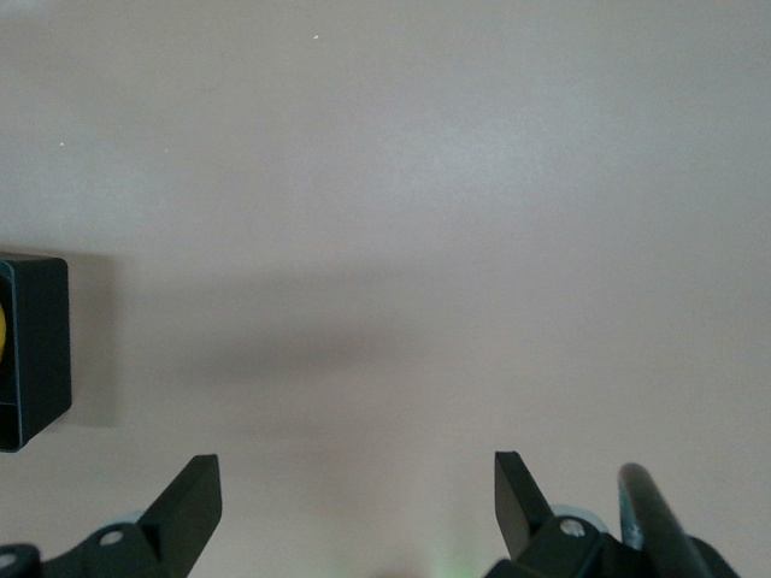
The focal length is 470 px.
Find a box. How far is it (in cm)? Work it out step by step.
Location: (37, 349)
Edges: (36, 255), (36, 435)
Apparent span = 435 - 255 = 180 px
Actual span: about 23.3 cm
Depth = focal length * actual span / apparent span = 470 * 23.3 / 180 = 60.8 cm
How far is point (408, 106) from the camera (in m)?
0.586
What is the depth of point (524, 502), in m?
0.118
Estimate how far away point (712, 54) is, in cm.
56.2
